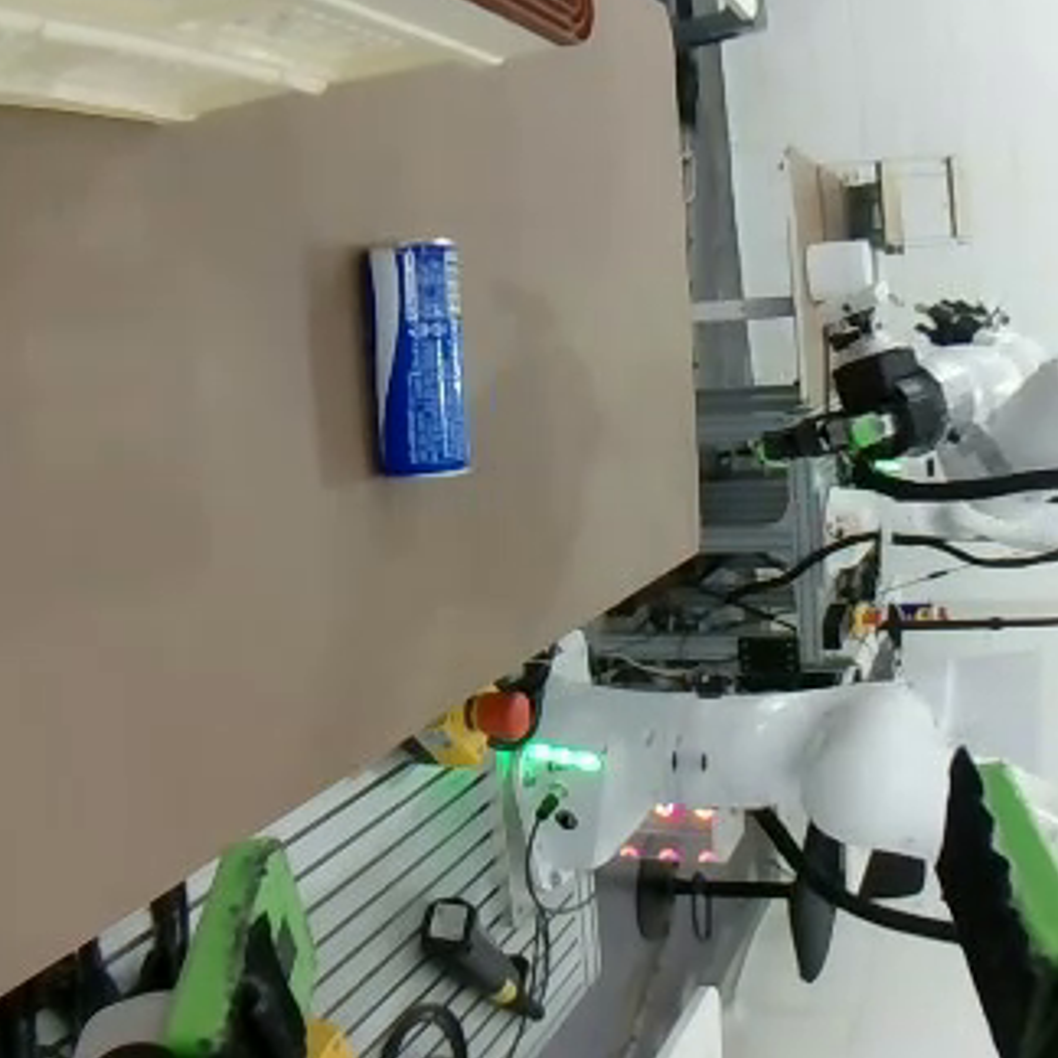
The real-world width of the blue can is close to 50 mm.
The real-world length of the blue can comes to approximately 130 mm.
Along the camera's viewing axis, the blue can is 641 mm out.
